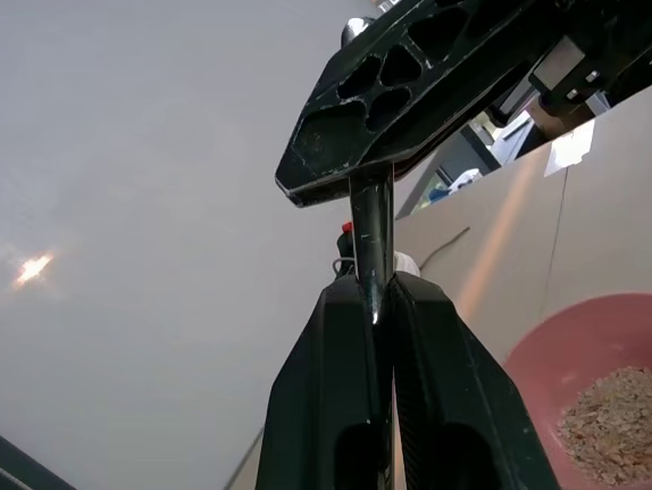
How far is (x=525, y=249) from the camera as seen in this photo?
0.50 metres

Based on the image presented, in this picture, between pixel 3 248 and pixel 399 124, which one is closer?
pixel 399 124

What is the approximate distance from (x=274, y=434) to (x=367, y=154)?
5.9 cm

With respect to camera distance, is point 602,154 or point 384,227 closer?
point 384,227

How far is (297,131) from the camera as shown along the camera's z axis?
106 millimetres

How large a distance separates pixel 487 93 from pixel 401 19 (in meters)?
0.02

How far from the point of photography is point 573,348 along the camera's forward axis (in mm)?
310

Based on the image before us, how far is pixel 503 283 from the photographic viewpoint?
1.586 feet

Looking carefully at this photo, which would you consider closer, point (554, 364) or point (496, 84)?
point (496, 84)

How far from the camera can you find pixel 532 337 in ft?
1.06

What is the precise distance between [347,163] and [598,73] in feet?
0.18

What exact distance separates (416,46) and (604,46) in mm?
38

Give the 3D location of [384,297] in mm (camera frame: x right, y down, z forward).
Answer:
(12, 11, 94)

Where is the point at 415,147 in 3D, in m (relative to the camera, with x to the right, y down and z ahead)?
(0.019, -0.021, 0.095)

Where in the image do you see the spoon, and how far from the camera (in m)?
(372, 243), 0.098 m

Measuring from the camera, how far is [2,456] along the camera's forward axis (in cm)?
61.9

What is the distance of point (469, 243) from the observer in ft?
1.99

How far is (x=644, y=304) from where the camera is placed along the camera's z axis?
267mm
